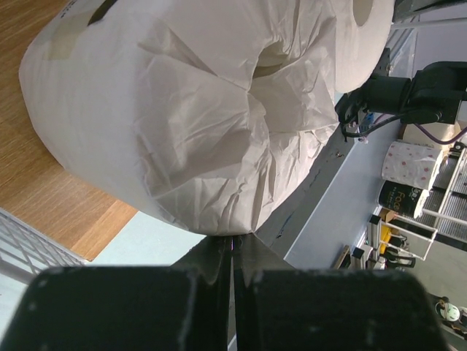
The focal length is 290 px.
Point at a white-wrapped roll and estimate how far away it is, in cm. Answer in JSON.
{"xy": [144, 100], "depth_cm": 6.8}
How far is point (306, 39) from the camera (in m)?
0.095
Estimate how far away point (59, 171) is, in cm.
16.0
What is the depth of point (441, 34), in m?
0.659
